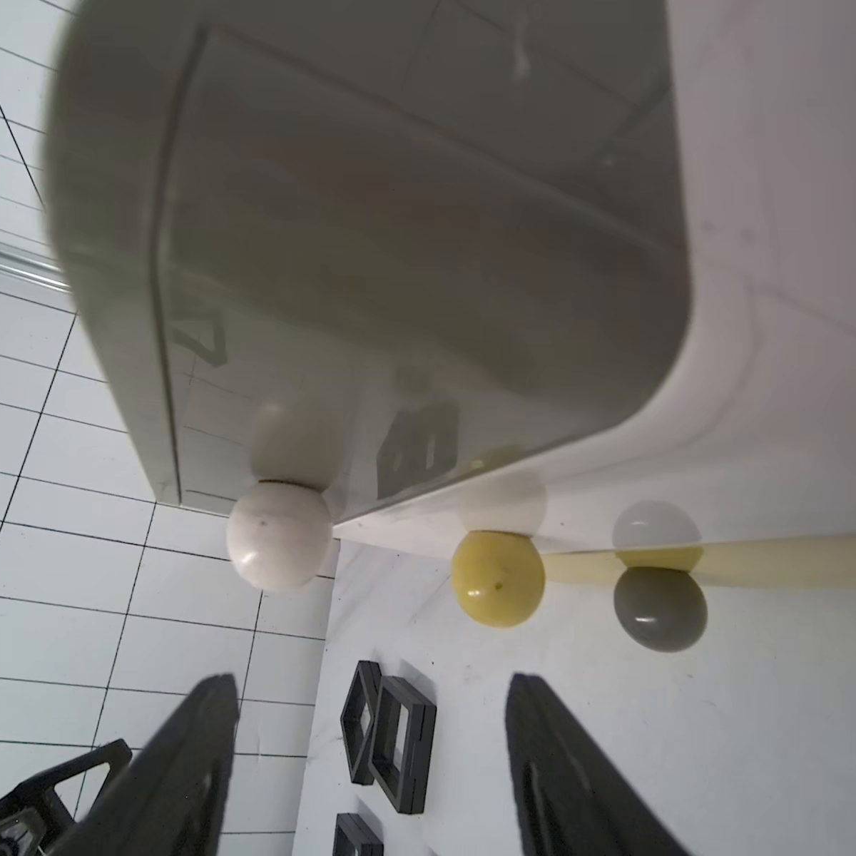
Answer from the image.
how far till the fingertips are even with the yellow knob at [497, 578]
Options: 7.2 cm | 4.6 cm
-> 4.6 cm
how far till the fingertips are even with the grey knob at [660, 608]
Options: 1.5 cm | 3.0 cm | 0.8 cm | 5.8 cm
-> 5.8 cm
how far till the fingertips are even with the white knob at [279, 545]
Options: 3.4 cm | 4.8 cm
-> 3.4 cm
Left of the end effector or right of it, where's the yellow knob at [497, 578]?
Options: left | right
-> right
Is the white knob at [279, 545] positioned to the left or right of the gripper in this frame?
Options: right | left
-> left
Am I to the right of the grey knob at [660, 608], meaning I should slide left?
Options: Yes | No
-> No
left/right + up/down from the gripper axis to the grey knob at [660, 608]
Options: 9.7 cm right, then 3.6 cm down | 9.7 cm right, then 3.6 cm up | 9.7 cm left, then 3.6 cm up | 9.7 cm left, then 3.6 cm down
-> 9.7 cm right, then 3.6 cm down
